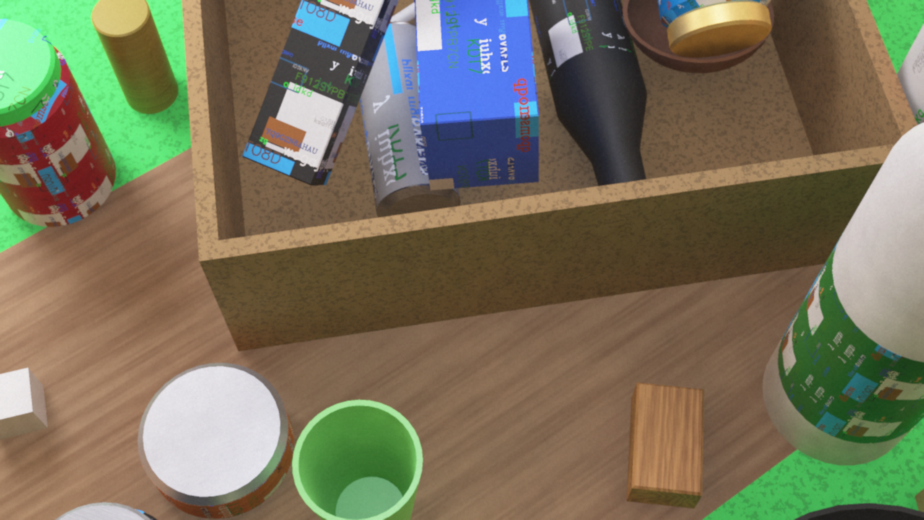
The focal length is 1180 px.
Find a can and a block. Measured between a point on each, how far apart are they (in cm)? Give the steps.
Can: pixel (216, 440), depth ≈ 66.4 cm
Block: pixel (665, 445), depth ≈ 66.9 cm
Gap in the image plane ≈ 25.3 cm
Depth gap = 66.9 - 66.4 = 0.5 cm
Total distance = sqrt(gap in the image plane^2 + depth gap^2) = sqrt(25.3^2 + 0.5^2) = 25.3 cm
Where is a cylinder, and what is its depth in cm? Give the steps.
Position in the image: (136, 53)
Opposite edges: (110, 63), (162, 44)
Span in the image = sqrt((162 - 110)^2 + (63 - 44)^2) = 55 px
True span ≈ 3.5 cm
Distance = focal length * true span / span in the image = 1180 * 3.5 / 55 = 75.1 cm
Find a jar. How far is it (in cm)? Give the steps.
Position in the image: (714, 25)
Opposite edges: (667, 28), (771, 28)
Span in the image = 771 - 667 = 104 px
True span ≈ 6.2 cm
Distance = focal length * true span / span in the image = 1180 * 6.2 / 104 = 70.3 cm
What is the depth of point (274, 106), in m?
0.68
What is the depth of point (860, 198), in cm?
68.1
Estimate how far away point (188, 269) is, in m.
0.75
